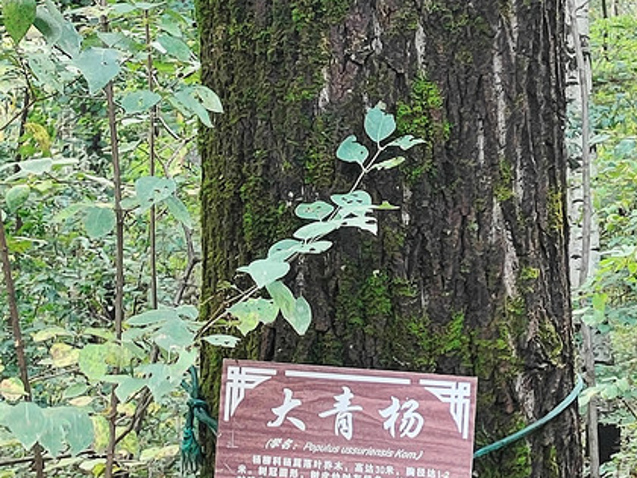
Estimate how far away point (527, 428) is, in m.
1.373
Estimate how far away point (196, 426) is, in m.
1.468
